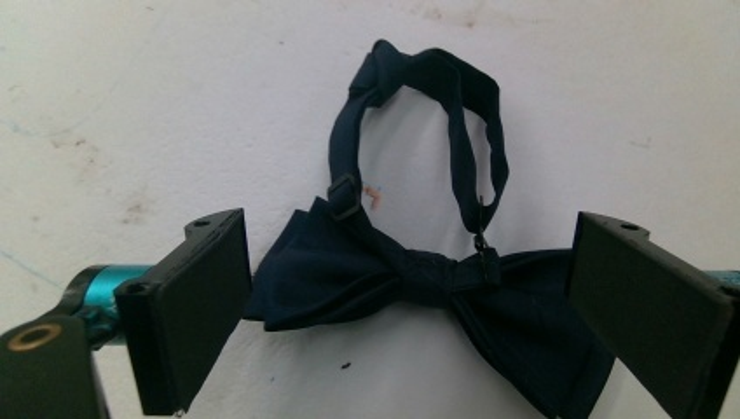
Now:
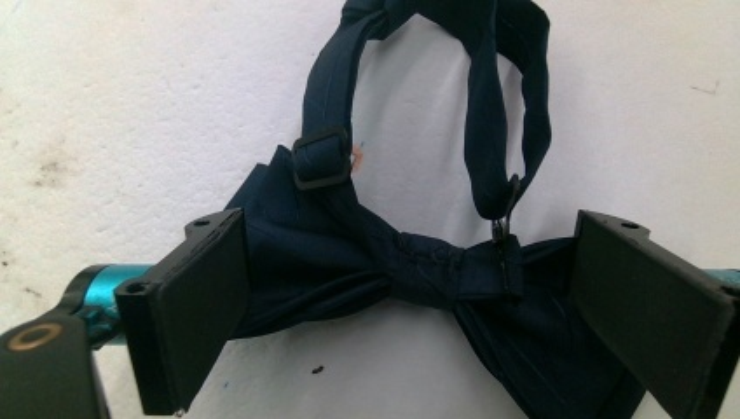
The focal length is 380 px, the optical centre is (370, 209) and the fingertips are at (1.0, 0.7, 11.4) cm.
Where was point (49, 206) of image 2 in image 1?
[133, 239]
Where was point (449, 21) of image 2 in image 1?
[428, 88]
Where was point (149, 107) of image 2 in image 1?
[212, 161]
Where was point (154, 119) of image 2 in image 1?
[217, 171]
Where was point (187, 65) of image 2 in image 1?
[243, 129]
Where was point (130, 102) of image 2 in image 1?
[197, 157]
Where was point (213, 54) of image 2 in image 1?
[263, 121]
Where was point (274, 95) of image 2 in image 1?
[310, 151]
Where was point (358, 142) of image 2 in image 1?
[374, 186]
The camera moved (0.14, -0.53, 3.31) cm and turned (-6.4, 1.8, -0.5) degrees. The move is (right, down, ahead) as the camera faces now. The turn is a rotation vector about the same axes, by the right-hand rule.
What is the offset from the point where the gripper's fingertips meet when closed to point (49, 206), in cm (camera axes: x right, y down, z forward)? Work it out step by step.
Same point in image 1: (133, 239)
Lens distortion: small
Corrected for the turn = (133, 239) rotated by (6.4, -1.8, 0.5) degrees = (117, 195)
Parallax in x = 117 - 49 = 68 px
Pixels from centre = 117 - 370 = -253 px
Depth = (focal length * move right - pixels from centre * move ahead) / parallax = (380 * 0.14 - (-253) * 3.31) / 68 = (53.2 - (-837.43)) / 68 = 890.63 / 68 = 13.1 cm
Right of the camera = (x - centre x) * depth / focal length = (49 - 370) * 13.1 / 380 = -11.1 cm
Down from the camera = (y - centre y) * depth / focal length = (206 - 209) * 13.1 / 380 = -0.1 cm
From the fingertips = (right, down, depth) - fingertips = (-11.1, -0.1, 13.1) - (1.0, 0.7, 11.4) = (-12.1, -0.8, 1.7) cm
Would the fingertips close on that exact spot? no
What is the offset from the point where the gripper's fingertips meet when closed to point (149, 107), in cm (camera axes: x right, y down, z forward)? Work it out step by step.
Same point in image 1: (212, 161)
Lens distortion: small
Corrected for the turn = (212, 161) rotated by (6.4, -1.8, 0.5) degrees = (195, 115)
Parallax in x = 195 - 149 = 46 px
Pixels from centre = 195 - 370 = -175 px
Depth = (focal length * move right - pixels from centre * move ahead) / parallax = (380 * 0.14 - (-175) * 3.31) / 46 = (53.2 - (-579.25)) / 46 = 632.45 / 46 = 13.7 cm
Right of the camera = (x - centre x) * depth / focal length = (149 - 370) * 13.7 / 380 = -8.0 cm
Down from the camera = (y - centre y) * depth / focal length = (107 - 209) * 13.7 / 380 = -3.7 cm
From the fingertips = (right, down, depth) - fingertips = (-8.0, -3.7, 13.7) - (1.0, 0.7, 11.4) = (-9.0, -4.4, 2.3) cm
Would the fingertips close on that exact spot? no
